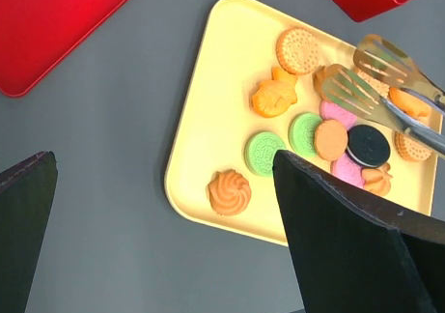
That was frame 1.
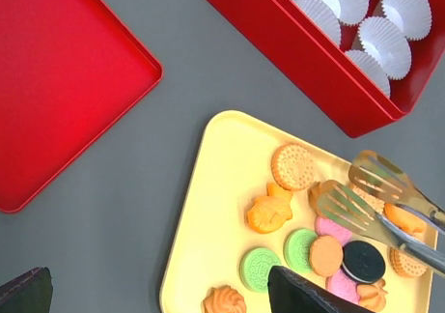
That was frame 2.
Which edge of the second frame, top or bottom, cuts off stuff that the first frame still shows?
bottom

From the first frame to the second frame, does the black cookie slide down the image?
yes

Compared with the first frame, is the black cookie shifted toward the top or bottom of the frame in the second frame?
bottom

